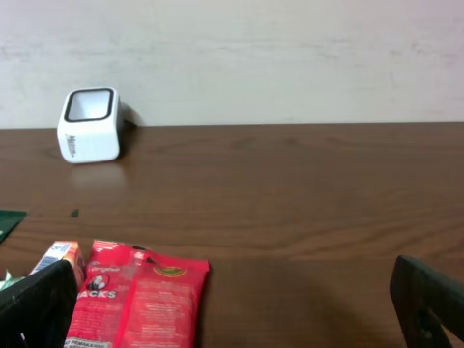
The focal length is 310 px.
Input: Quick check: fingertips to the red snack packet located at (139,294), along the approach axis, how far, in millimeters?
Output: 109
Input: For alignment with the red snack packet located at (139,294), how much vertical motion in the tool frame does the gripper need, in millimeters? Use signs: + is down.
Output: 115
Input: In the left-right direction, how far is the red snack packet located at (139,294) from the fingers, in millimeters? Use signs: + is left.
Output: 69
